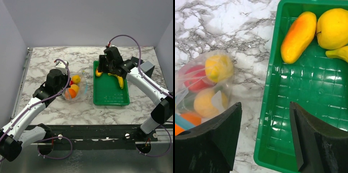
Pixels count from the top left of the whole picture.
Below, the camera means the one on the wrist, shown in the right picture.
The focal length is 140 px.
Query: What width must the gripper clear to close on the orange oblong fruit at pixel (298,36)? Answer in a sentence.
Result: My estimate is 0.053 metres.
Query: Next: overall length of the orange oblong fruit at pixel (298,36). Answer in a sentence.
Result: I'd put the orange oblong fruit at pixel (298,36) at 0.117 metres.
